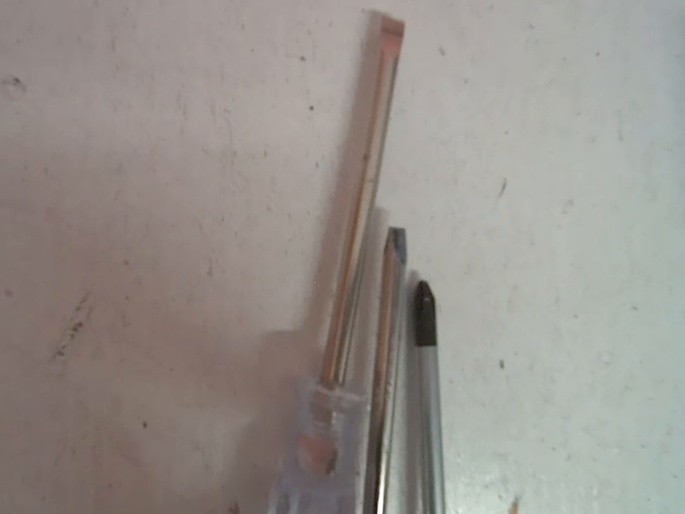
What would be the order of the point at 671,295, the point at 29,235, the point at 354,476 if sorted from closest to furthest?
1. the point at 29,235
2. the point at 354,476
3. the point at 671,295

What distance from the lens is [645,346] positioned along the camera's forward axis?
5.47 inches

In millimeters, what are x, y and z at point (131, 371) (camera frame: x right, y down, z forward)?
(-42, 21, 103)

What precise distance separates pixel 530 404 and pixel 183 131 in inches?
3.83

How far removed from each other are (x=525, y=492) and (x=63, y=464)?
0.103 m

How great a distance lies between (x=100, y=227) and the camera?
3.95 inches

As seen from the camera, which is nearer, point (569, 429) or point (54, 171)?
point (54, 171)

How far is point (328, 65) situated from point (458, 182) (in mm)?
38

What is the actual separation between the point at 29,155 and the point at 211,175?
34 millimetres

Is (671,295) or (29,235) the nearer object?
(29,235)

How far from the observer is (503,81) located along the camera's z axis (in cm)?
12.5

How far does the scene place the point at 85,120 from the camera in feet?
0.325

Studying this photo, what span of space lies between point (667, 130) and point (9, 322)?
15.4cm

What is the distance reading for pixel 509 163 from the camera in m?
0.126

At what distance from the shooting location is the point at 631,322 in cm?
13.7

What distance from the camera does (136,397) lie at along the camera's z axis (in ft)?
0.338

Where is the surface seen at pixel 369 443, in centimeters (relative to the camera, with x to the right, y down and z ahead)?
(0.5, 3.8, 11.8)

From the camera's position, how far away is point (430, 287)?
0.391ft

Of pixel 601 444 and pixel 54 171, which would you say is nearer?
pixel 54 171

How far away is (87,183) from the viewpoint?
0.099 meters

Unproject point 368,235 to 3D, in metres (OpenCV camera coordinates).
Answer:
(0.005, -0.004, 0.117)

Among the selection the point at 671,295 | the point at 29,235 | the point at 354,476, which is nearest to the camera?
the point at 29,235

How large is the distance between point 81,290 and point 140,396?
0.023 m
